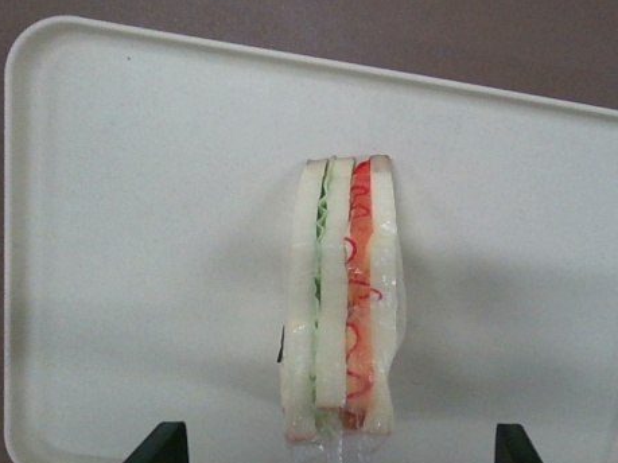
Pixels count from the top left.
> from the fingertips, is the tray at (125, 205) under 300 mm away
yes
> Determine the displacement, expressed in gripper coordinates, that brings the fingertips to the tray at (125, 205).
Using the gripper's own axes, the move from the fingertips to the tray at (125, 205) is 129 mm left, 63 mm up and 135 mm forward.
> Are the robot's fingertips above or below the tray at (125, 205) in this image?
The robot's fingertips appear below the tray at (125, 205) in the image.
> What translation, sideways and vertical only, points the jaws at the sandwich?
Needs 4 mm left and 27 mm up to point at the sandwich.
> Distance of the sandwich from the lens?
Looks like 223 mm.
